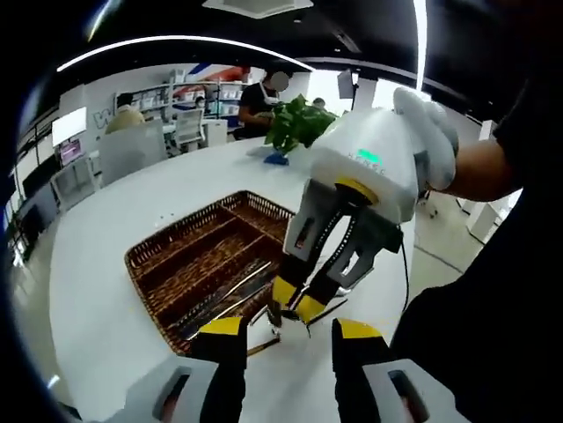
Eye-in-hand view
The depth offset of the potted plant located at column 294, row 128 relative to the wicker basket located at column 168, row 264 is 371 mm.
